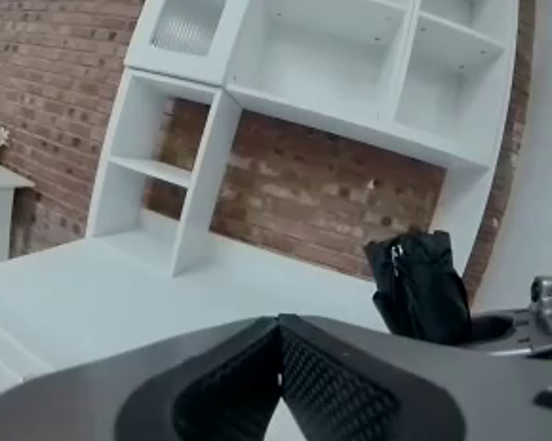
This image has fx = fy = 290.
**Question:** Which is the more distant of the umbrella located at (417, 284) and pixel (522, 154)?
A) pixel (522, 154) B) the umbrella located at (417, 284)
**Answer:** A

